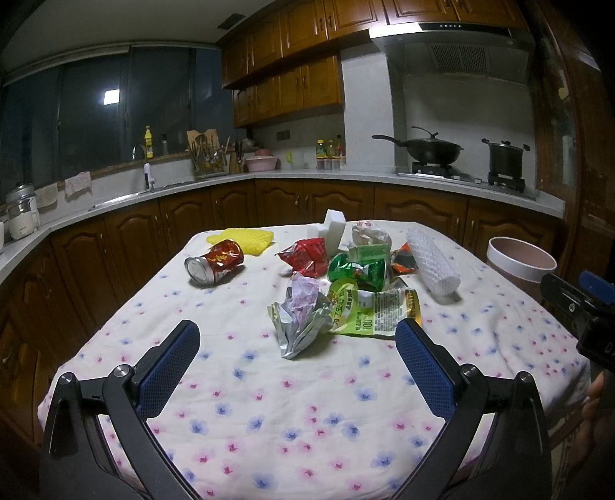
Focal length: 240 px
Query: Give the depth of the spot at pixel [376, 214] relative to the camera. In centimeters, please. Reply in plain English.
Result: Along the camera's viewing axis, the spot at pixel [376, 214] is 111.2 centimeters out.
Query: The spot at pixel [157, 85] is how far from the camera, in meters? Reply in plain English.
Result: Looking through the camera, the spot at pixel [157, 85] is about 1.456 meters away.
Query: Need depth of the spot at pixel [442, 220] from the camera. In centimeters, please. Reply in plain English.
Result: Seen from the camera, the spot at pixel [442, 220] lies at a depth of 89.1 centimeters.
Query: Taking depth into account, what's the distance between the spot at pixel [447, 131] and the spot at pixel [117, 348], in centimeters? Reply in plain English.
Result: The spot at pixel [117, 348] lies at a distance from the spot at pixel [447, 131] of about 174.6 centimeters.
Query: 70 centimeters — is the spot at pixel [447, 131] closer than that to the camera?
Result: No.
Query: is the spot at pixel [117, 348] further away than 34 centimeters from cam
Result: No.
